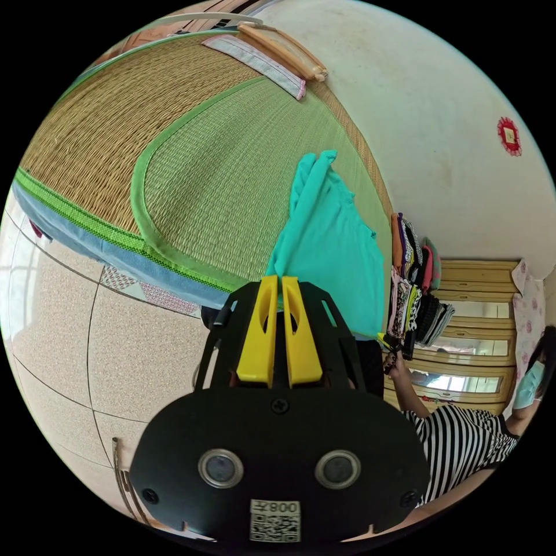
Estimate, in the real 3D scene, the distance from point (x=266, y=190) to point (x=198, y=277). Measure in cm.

about 22.1 cm

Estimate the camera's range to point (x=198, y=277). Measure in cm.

about 22.6 cm

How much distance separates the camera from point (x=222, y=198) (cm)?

about 24.2 cm

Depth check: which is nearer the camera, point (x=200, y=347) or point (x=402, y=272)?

point (x=200, y=347)

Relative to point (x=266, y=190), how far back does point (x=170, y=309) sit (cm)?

about 51.5 cm

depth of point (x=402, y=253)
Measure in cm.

about 120.4 cm

